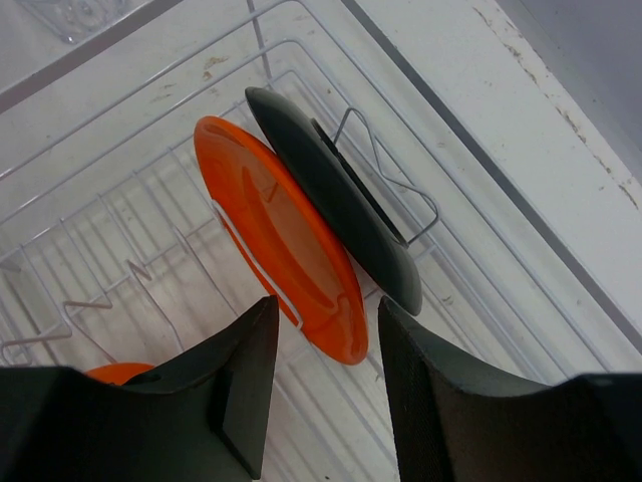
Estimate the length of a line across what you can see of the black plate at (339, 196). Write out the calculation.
Real size ~ 13.0 cm
Edges: (260, 89), (421, 305)
Apparent size = sqrt((421 - 260)**2 + (305 - 89)**2) = 269 px
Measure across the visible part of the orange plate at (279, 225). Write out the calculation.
Real size ~ 13.1 cm
Edges: (207, 117), (365, 353)
Apparent size = sqrt((365 - 207)**2 + (353 - 117)**2) = 284 px
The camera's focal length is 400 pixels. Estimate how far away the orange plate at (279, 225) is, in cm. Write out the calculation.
Depth = focal length * real size / apparent size = 400 * 13.1 / 284 = 18.5 cm
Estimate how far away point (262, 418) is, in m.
0.115
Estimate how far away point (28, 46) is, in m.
0.320
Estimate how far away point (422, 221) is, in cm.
29.8
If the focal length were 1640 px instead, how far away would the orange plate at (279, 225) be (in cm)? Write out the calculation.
Depth = focal length * real size / apparent size = 1640 * 13.1 / 284 = 75.6 cm
